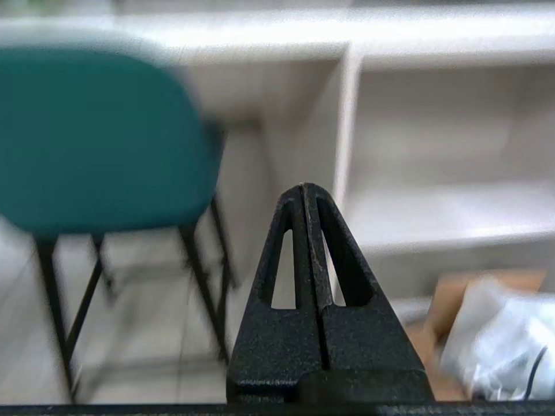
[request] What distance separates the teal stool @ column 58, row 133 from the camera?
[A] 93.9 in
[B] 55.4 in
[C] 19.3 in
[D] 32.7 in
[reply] [C] 19.3 in
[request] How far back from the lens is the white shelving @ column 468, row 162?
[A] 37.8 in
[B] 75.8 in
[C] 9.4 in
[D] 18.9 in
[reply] [A] 37.8 in
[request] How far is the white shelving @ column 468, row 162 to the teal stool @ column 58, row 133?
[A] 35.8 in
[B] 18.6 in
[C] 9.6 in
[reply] [A] 35.8 in
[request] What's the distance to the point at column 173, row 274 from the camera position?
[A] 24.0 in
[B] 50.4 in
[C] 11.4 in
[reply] [B] 50.4 in
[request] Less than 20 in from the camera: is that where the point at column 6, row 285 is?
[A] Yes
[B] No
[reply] [B] No
